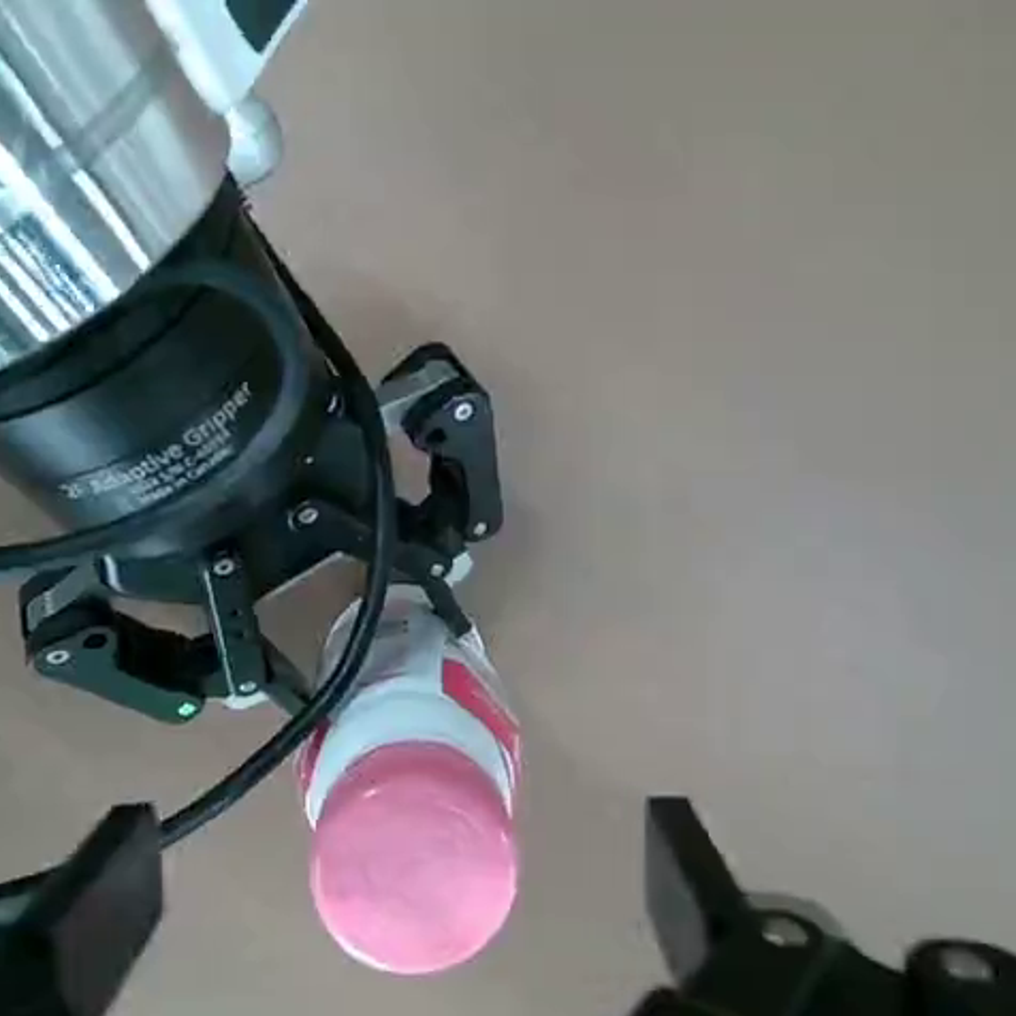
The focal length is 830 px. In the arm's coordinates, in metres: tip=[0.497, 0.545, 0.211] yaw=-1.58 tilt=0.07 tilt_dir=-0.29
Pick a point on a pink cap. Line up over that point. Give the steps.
Pink cap: pixel (415, 865)
Going straight down, the gripper lands at: (410, 804)
Offset right in the image ~ 0.001 m
Offset up in the image ~ -0.011 m
Image right, in the arm's axes = (cos(yaw), sin(yaw)) = (cos(-1.58), sin(-1.58)) = (-0.009, -1.000)
Image up, in the arm's axes = (-sin(yaw), cos(yaw)) = (1.000, -0.009)
Move = offset right * image right + offset up * image up = 0.001 * (-0.009, -1.000) + (-0.011) * (1.000, -0.009) = (-0.011, -0.001) m
New position = tip + move = (0.497, 0.545) + (-0.011, -0.001) = (0.486, 0.544) m
Length of the move = sqrt((-0.011)**2 + (-0.001)**2) = 0.011 m
Lined up already (within 0.02 m)? 0.011 < 0.02, so yes
